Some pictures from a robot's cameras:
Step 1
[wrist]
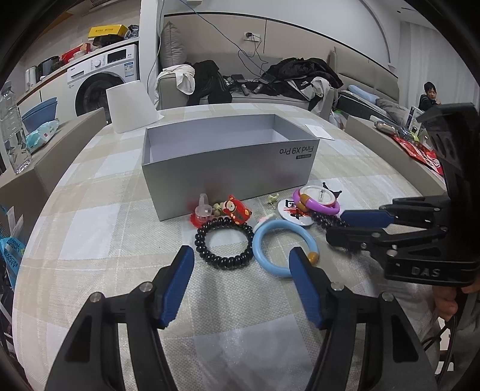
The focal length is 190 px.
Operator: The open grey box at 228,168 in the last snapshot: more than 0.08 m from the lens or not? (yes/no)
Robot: yes
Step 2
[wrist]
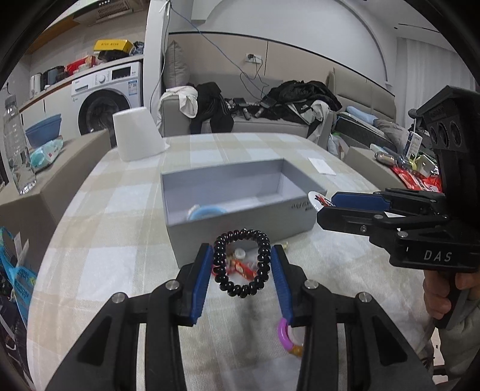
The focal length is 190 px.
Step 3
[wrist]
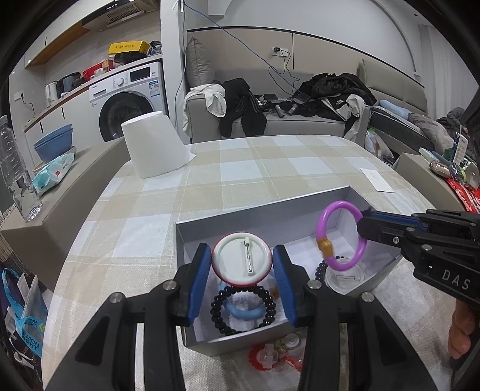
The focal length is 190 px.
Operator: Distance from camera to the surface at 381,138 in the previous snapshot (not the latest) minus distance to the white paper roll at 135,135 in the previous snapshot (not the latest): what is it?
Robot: By about 0.962 m.
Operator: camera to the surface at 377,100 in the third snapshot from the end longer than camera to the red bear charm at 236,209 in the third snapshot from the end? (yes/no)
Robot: yes
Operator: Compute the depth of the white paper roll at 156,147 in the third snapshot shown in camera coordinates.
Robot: Estimated at 0.318 m.
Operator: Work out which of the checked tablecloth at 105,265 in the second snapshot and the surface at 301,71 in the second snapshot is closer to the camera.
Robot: The nearer one is the checked tablecloth at 105,265 in the second snapshot.
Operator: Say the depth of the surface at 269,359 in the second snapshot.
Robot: The depth is 0.111 m.
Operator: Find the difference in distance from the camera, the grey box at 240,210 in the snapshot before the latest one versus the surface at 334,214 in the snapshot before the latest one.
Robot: The grey box at 240,210 in the snapshot before the latest one is farther by 0.042 m.
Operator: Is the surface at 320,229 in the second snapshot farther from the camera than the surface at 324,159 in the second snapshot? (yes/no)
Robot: no
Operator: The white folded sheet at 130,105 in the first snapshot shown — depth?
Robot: The white folded sheet at 130,105 in the first snapshot shown sits about 0.326 m away.
